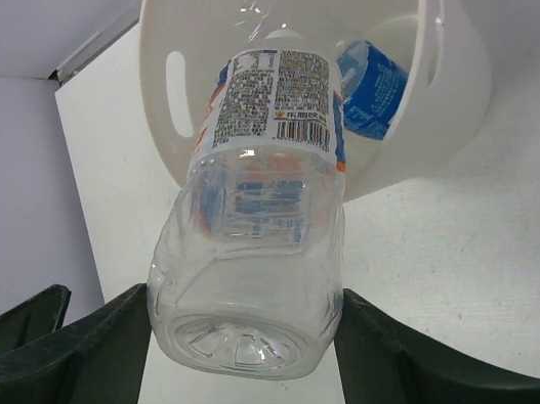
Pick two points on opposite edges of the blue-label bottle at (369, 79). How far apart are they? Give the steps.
Real span ≈ 6.5 cm
Endpoints: (352, 131), (379, 50)
Apparent span = sqrt((379 - 352)^2 + (131 - 50)^2) = 85 px
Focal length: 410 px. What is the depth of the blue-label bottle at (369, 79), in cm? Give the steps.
Distance from the camera = focal length * real span / apparent span = 410 * 6.5 / 85 = 31.4 cm
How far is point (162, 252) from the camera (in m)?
0.134
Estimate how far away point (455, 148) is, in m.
0.341
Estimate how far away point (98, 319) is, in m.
0.104
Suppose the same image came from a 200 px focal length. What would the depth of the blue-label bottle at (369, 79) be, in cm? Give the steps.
Distance from the camera = focal length * real span / apparent span = 200 * 6.5 / 85 = 15.3 cm
